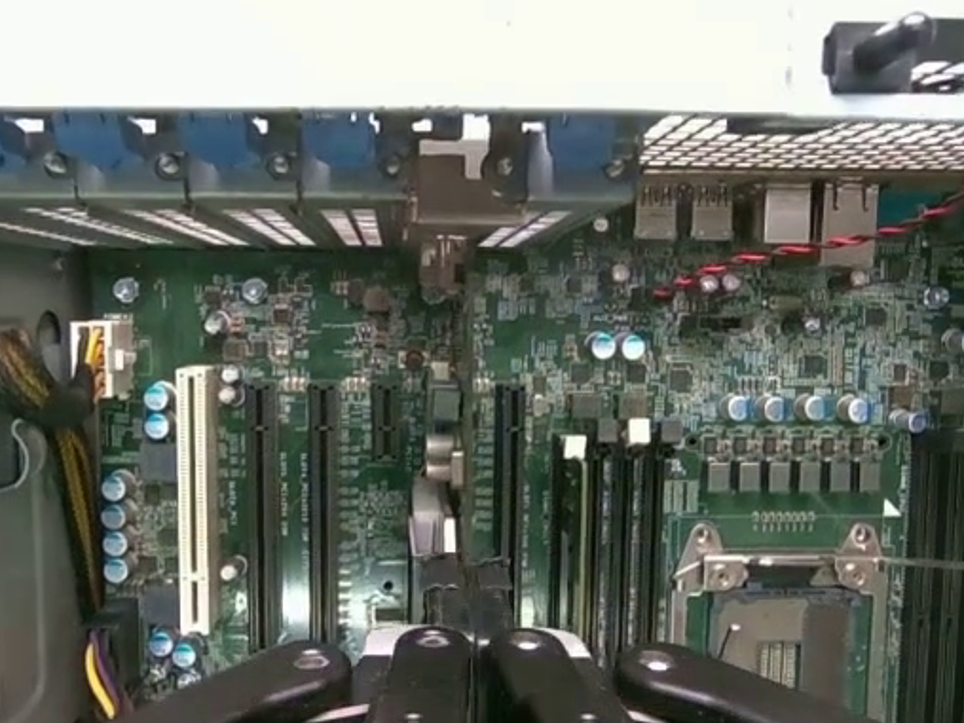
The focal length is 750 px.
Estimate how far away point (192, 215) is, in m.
0.158
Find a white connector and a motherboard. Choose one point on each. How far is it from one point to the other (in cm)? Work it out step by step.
White connector: pixel (198, 384), depth ≈ 23.3 cm
Motherboard: pixel (720, 467), depth ≈ 24.6 cm
Difference in the image plane ≈ 17.1 cm
Depth difference = 24.6 - 23.3 = 1.3 cm
Total distance = √(difference in the image plane² + depth difference²) = √(17.1² + 1.3²) = 17.1 cm
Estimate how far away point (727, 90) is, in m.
0.096
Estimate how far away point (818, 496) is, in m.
0.254
